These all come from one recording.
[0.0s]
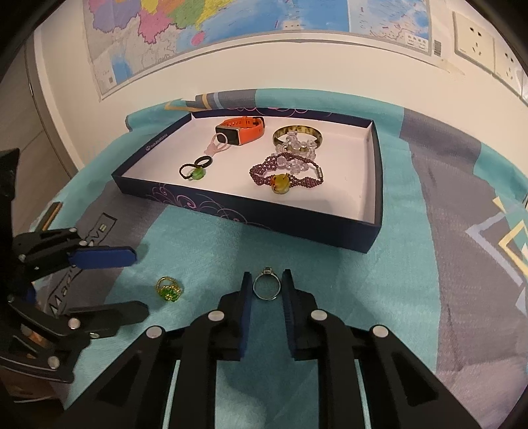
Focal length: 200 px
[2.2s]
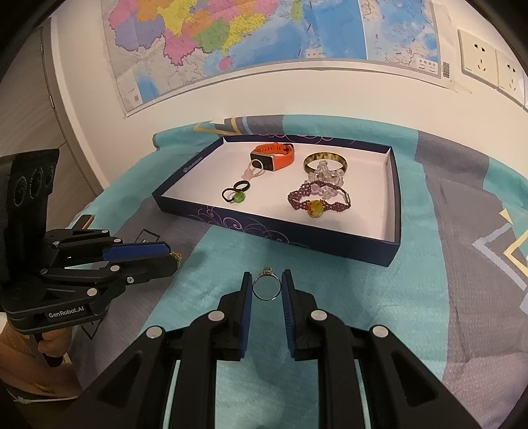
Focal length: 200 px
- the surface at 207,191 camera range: 10.8 inches
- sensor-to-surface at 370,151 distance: 10.0 inches
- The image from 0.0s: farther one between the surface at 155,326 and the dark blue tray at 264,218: The dark blue tray at 264,218
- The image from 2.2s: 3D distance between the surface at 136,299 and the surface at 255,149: 10.6 inches
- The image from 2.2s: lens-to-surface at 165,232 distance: 9.3 inches
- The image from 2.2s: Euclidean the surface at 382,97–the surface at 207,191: 13.0 inches
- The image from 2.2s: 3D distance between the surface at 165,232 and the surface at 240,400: 8.2 inches
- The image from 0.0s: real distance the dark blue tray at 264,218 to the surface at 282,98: 10.3 inches
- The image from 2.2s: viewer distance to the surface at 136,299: 6.7 inches
